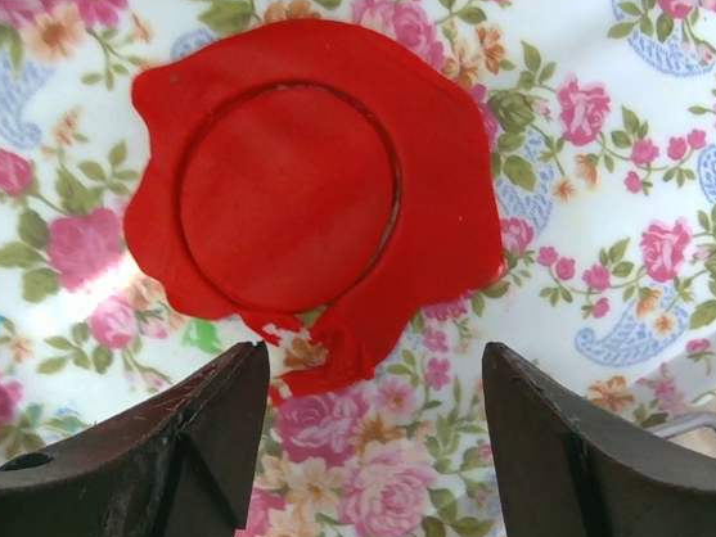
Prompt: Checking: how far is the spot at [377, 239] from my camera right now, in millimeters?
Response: 167 millimeters

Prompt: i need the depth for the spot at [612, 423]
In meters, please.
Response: 0.089 meters

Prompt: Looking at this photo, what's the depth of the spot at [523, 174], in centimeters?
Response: 17.2 centimeters

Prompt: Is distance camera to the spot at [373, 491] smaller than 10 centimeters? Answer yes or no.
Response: no

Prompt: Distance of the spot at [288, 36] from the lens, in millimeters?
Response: 162 millimeters

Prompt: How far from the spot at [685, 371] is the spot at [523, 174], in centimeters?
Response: 8.6 centimeters

